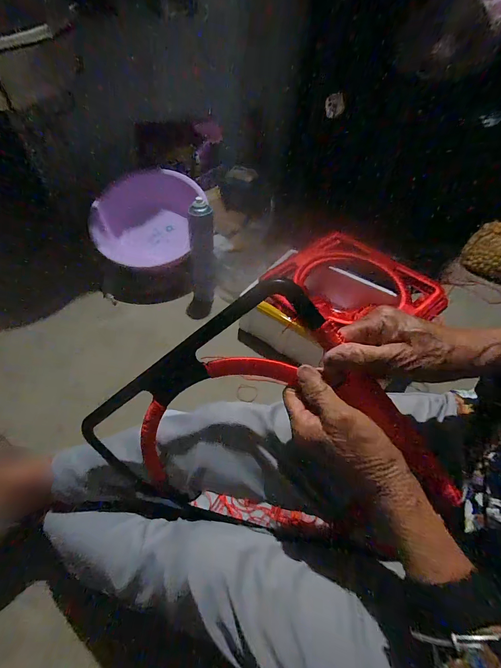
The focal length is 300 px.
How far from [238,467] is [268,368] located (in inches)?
5.24

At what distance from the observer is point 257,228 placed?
1.17m

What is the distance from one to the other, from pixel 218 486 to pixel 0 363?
0.70 m

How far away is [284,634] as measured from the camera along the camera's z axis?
0.888ft

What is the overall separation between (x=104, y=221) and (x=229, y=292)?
0.52 metres

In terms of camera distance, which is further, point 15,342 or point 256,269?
point 256,269

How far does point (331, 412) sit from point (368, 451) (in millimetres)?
39

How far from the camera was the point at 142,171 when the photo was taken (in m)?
0.99

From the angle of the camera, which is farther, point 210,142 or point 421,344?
point 210,142

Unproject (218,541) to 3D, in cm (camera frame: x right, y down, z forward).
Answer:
(-3.9, 23.7, 34.2)

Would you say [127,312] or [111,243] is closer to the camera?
[127,312]

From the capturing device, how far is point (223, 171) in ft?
3.62

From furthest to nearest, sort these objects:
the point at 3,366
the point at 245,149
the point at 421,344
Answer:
the point at 245,149, the point at 3,366, the point at 421,344

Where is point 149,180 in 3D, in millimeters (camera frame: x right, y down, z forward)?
(-355, -529, 1009)

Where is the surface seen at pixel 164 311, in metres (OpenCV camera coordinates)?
(-0.291, -0.074, 0.965)

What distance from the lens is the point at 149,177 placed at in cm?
100.4

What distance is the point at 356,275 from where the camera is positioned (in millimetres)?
870

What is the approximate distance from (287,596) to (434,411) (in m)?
0.24

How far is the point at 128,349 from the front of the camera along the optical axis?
90.9 centimetres

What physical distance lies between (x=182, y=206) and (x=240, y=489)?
101.2 centimetres

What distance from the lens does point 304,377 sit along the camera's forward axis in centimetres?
29.5

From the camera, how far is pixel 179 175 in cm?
103.8

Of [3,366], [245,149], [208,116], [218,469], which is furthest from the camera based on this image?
[245,149]
